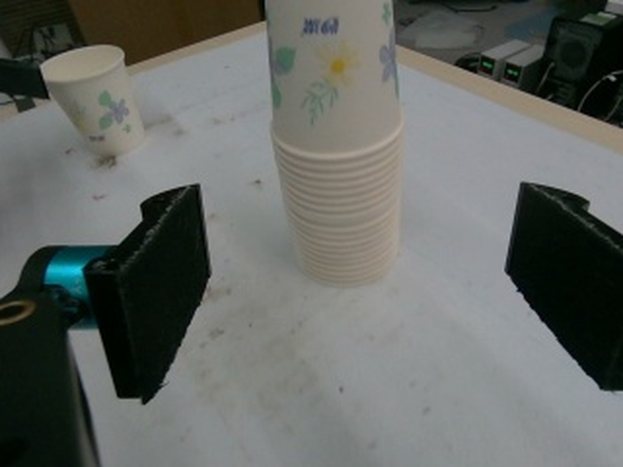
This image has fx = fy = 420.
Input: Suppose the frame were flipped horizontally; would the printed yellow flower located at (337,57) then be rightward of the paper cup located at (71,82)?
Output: no
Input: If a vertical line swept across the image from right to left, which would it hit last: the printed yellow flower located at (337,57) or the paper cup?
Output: the paper cup
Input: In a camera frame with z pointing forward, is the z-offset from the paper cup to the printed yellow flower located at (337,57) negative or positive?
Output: negative
